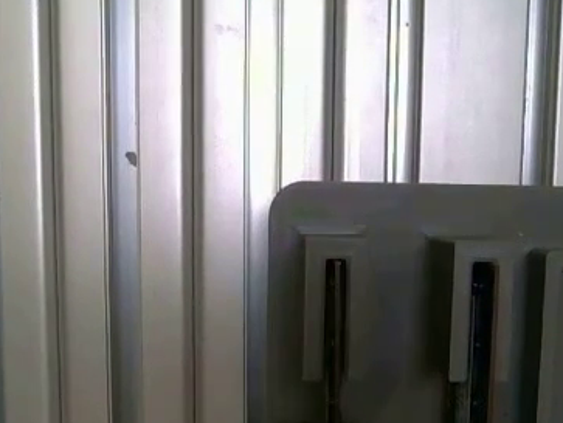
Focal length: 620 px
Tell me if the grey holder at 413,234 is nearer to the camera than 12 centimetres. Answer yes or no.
no

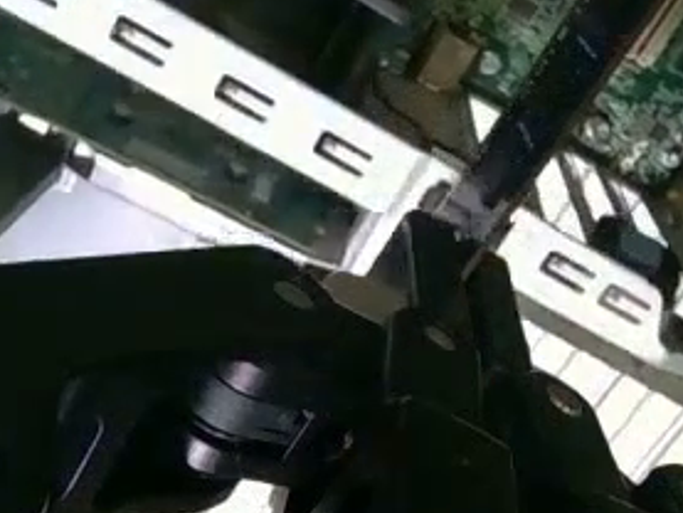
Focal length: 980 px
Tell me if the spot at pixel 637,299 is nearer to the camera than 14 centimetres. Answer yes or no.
no

